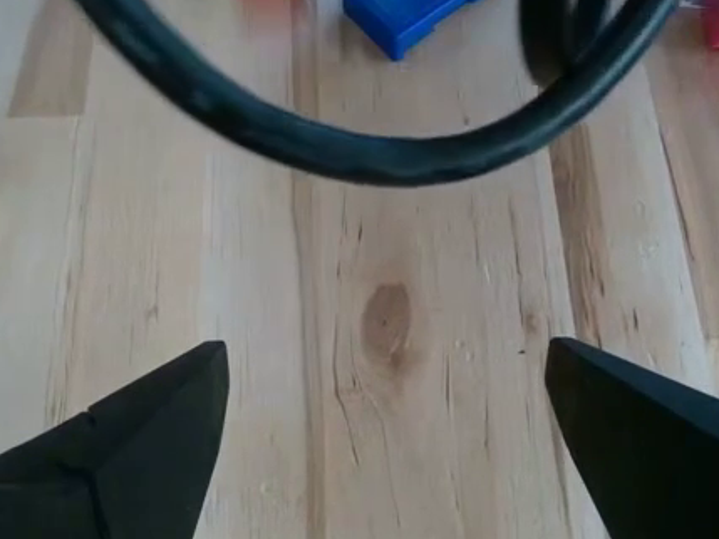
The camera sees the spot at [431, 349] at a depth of 0.190 metres.
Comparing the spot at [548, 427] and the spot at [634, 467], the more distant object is the spot at [548, 427].
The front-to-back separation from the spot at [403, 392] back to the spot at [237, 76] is 0.034 metres.
